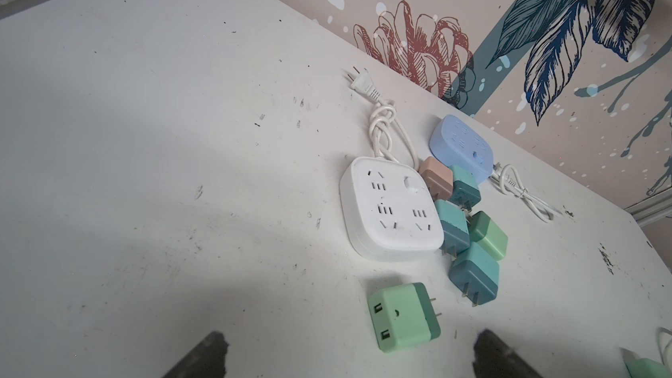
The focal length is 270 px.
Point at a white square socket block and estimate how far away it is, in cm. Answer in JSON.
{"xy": [389, 209], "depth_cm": 25.4}
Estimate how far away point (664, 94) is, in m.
0.528
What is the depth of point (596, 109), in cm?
56.2
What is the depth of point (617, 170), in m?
0.659
